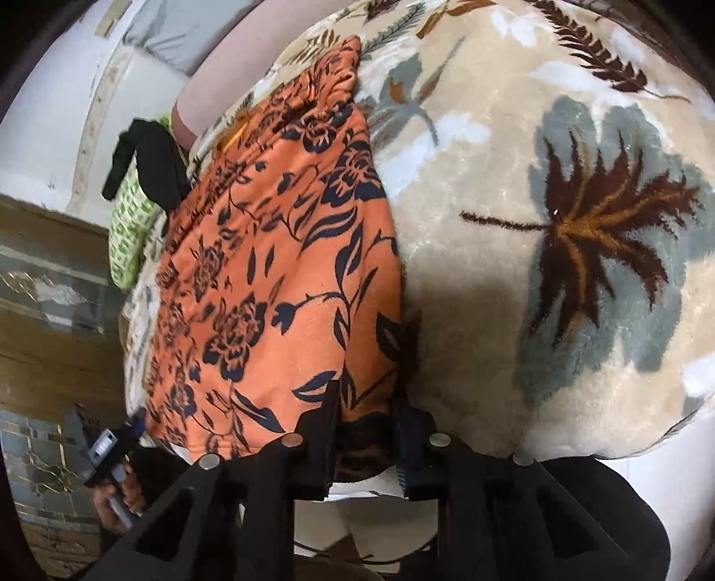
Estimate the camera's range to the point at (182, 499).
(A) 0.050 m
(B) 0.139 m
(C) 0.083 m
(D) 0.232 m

A

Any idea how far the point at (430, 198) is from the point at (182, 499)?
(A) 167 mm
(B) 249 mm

A

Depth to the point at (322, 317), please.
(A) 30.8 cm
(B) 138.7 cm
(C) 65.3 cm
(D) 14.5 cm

D

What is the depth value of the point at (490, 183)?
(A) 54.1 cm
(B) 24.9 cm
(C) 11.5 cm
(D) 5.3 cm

C

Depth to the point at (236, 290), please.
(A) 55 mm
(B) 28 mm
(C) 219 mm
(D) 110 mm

C

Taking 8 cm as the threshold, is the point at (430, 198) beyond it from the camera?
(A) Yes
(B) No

A

